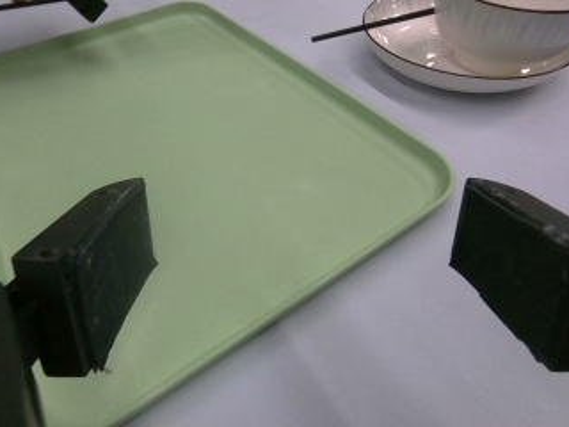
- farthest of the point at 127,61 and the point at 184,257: the point at 127,61
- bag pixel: no bag in view
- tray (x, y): 200,161
